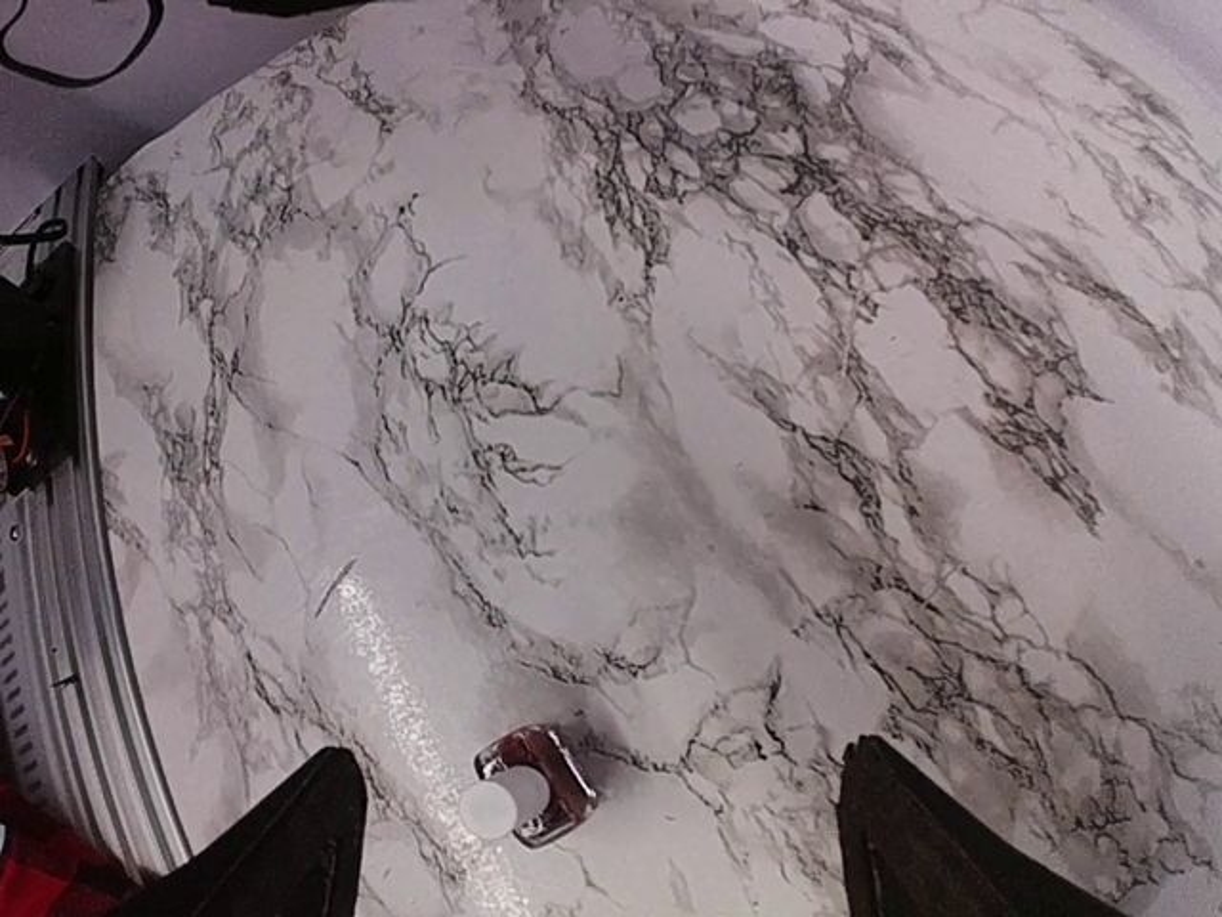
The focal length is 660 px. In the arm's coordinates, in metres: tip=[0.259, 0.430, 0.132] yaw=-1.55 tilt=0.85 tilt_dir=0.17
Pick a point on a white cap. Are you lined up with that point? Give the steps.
White cap: pixel (516, 793)
Spot straight below the gripper: (660, 744)
Offset right in the picture ~ -0.032 m
Offset up in the picture ~ -0.009 m
Picture right, in the arm's axes = (cos(yaw), sin(yaw)) = (cos(-1.55), sin(-1.55)) = (0.021, -1.000)
Picture up, in the arm's axes = (-sin(yaw), cos(yaw)) = (1.000, 0.021)
Move = offset right * picture right + offset up * picture up = -0.032 * (0.021, -1.000) + (-0.009) * (1.000, 0.021) = (-0.010, 0.032) m
Goal = tip + move = (0.259, 0.430) + (-0.010, 0.032) = (0.249, 0.462) m
Distance to move = sqrt((-0.010)**2 + 0.032**2) = 0.034 m
Lined up (within 0.02 m)? 0.034 >= 0.02, so no
